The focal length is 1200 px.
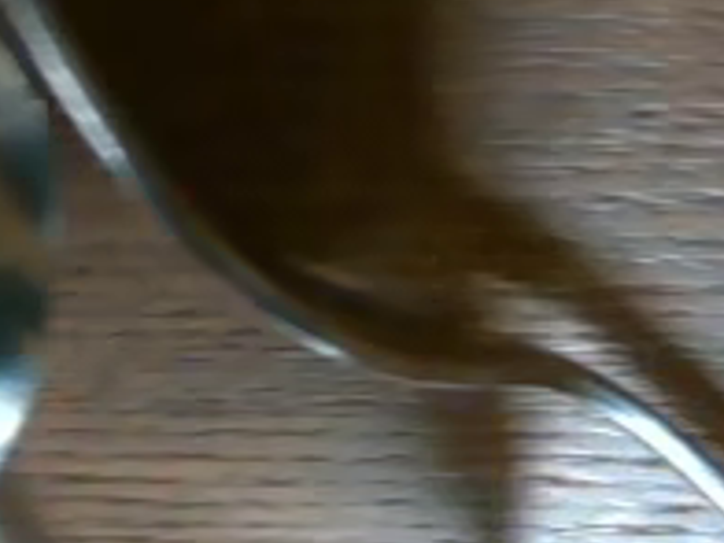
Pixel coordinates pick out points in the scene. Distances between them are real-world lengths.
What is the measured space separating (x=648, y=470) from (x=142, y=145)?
0.171 ft

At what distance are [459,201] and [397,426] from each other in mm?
21

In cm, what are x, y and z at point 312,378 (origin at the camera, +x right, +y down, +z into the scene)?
(-0.5, 0.9, 10.1)

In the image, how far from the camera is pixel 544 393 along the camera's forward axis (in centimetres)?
10.4

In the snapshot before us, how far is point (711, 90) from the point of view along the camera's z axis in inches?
3.74

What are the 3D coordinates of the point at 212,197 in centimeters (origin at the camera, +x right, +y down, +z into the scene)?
(-1.2, -0.6, 9.4)

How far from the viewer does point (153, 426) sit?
0.334ft

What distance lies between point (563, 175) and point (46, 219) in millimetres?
40

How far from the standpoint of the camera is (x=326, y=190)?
9.5 cm

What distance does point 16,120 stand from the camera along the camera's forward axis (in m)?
0.086

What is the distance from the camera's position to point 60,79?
0.088 metres

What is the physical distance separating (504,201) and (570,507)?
30 millimetres

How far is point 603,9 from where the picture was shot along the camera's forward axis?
0.092 meters

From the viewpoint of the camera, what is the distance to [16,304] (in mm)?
89

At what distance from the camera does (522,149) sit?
0.313 ft

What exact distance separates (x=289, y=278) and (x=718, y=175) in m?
0.034

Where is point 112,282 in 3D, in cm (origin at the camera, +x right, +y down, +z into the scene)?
(-2.1, 0.1, 9.6)

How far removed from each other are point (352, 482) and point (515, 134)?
3.3 cm
